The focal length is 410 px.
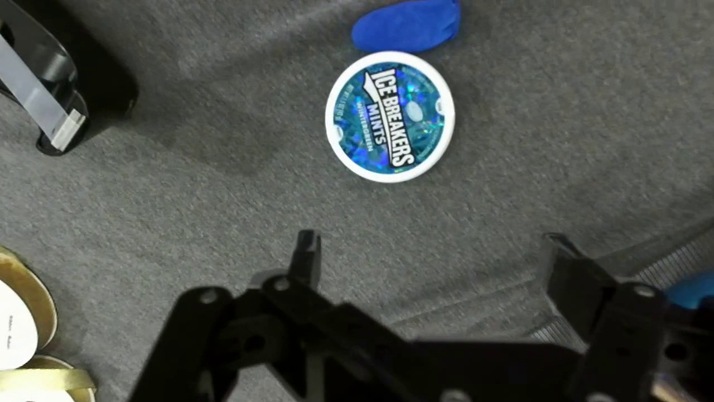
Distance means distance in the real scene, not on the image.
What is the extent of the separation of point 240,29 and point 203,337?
216mm

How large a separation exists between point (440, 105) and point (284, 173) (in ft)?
0.373

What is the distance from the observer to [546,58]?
0.811 feet

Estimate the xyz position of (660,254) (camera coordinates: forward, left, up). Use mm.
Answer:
(281, -208, -36)

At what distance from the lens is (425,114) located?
9.52 inches

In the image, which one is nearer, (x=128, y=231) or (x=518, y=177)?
(x=518, y=177)

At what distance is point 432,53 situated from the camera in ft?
0.821

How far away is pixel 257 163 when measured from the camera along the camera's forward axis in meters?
0.281

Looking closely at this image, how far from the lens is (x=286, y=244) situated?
0.981 ft

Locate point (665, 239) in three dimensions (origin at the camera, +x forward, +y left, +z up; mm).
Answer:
(278, -209, -25)

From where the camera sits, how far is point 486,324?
0.309 m

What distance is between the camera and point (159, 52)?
26.2 centimetres

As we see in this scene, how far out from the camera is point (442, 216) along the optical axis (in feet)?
0.931

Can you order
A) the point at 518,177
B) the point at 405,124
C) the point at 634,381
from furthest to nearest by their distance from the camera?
1. the point at 518,177
2. the point at 405,124
3. the point at 634,381

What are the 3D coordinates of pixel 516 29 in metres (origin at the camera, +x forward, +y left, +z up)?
(0.243, -0.095, 0.103)

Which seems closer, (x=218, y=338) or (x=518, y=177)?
(x=218, y=338)

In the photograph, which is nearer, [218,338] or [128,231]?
[218,338]

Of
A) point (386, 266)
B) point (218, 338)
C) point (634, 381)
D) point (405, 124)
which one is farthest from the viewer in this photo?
point (386, 266)

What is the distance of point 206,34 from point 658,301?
264 mm

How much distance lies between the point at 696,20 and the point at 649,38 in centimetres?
2.6

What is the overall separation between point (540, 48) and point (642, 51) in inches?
2.31

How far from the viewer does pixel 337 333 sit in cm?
8.8

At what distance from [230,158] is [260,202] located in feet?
0.120
